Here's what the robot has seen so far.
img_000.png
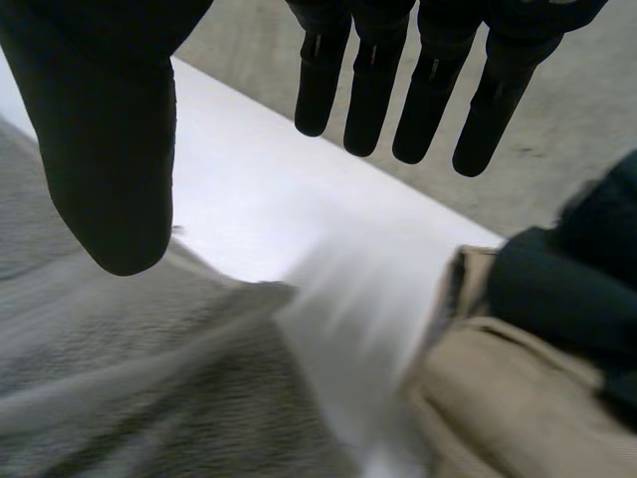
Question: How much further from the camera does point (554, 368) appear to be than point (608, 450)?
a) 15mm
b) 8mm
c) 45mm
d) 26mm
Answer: d

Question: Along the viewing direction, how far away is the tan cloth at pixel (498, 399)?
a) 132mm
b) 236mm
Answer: a

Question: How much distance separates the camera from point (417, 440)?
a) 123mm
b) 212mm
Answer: b

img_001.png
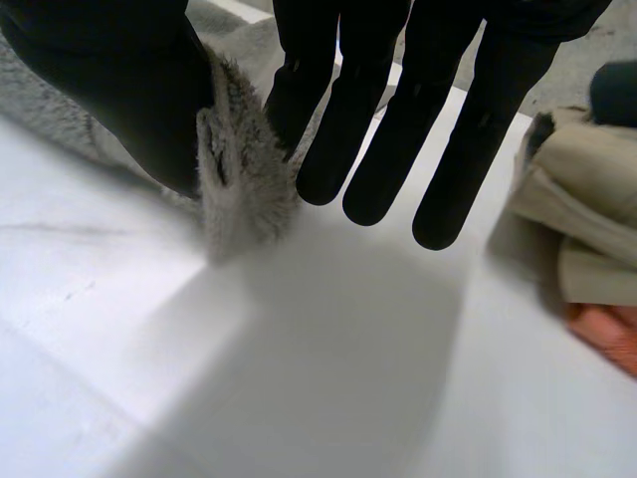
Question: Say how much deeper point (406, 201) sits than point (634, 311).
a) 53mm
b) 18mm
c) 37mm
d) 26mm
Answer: a

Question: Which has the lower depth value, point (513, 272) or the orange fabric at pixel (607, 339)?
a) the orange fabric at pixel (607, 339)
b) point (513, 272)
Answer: a

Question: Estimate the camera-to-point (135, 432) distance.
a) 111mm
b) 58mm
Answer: a

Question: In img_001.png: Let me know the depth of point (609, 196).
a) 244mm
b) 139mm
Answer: b

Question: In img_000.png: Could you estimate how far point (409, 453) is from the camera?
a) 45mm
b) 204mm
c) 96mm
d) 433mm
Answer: b

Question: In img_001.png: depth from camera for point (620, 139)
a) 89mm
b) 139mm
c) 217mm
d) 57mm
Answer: b

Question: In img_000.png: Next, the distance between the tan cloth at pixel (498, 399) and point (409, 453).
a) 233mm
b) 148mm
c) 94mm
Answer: c

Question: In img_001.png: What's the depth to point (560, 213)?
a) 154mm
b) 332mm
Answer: a

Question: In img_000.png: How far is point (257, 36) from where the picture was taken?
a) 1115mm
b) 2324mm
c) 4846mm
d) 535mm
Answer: d

